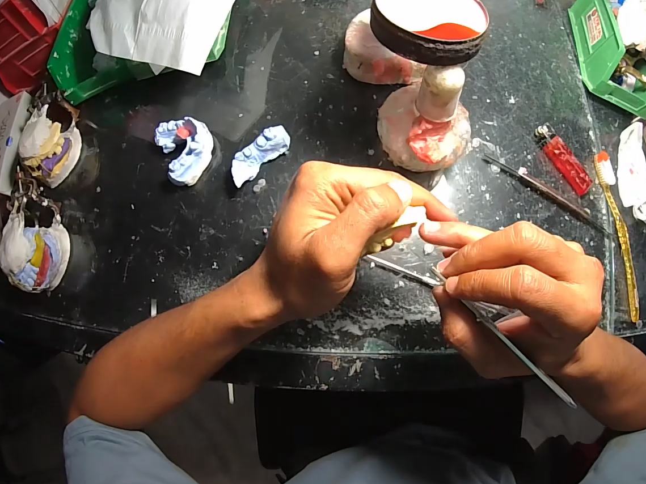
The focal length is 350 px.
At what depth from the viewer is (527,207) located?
288mm

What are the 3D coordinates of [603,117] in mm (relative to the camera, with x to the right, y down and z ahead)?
(328, -156, 296)

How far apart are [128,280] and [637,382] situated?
0.486 meters

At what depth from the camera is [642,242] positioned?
0.892 ft

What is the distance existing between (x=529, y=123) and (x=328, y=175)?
25.3cm

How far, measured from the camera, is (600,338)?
0.646 feet

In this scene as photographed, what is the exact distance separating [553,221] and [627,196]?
114 mm

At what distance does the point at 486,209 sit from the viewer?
29.1 cm

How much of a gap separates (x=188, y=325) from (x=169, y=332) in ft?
0.056

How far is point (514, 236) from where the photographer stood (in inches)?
6.04

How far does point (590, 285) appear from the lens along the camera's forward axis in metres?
0.140

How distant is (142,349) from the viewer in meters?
0.218

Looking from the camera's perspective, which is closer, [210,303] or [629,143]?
[210,303]

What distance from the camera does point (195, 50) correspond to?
247mm

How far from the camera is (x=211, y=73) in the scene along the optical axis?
1.090 ft

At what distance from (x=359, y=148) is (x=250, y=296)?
17.1 centimetres

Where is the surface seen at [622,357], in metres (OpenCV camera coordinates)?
(0.245, 0.097, 0.196)

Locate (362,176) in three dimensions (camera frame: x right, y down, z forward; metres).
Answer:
(0.021, -0.036, 0.187)

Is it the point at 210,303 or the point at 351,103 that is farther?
the point at 351,103

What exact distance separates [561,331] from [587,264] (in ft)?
0.130
